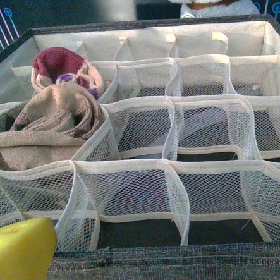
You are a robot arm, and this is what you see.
What's the left/right, up/down, in/out move that gets the jaws onto the box at (181, 271) (meters)? Answer: 0.001 metres to the right, then 0.027 metres down, then 0.002 metres forward.
